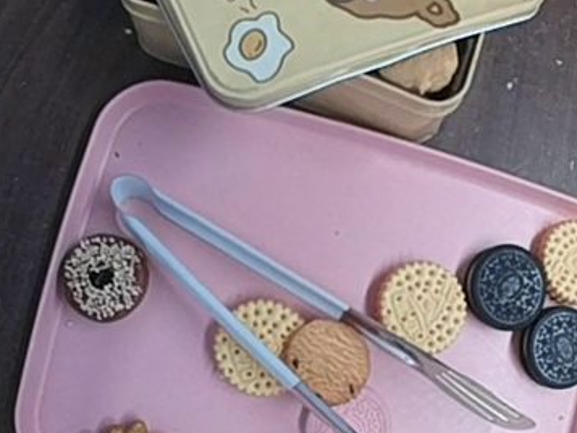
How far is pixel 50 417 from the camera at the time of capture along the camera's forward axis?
254 mm

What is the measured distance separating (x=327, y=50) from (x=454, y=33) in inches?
2.45

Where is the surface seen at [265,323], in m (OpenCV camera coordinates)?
(-0.011, 0.052, 0.262)

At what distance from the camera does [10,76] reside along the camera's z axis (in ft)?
0.968

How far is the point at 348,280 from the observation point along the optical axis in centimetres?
27.6

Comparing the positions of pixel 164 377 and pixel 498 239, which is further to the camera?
pixel 498 239

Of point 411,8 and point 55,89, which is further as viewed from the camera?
point 55,89

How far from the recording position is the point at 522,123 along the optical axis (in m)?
0.303

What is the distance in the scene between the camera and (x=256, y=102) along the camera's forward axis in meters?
0.227

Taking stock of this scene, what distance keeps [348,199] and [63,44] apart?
193 mm

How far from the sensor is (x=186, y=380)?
0.262 m

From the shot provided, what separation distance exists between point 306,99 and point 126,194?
10.5 cm

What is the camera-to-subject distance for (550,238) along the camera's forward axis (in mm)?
276

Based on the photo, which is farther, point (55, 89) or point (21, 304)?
point (55, 89)

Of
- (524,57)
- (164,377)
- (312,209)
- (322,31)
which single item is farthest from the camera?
(524,57)

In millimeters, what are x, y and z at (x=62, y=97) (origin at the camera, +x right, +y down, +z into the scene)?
(-130, -71, 293)

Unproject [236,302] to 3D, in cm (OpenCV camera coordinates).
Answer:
(-2.6, 4.3, 27.0)

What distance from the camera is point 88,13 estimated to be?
12.01 inches

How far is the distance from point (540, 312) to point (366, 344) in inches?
3.94

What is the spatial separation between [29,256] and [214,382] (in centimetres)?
12.2

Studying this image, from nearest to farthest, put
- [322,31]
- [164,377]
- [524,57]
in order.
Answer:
[322,31] < [164,377] < [524,57]

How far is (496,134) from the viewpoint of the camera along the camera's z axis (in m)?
0.301
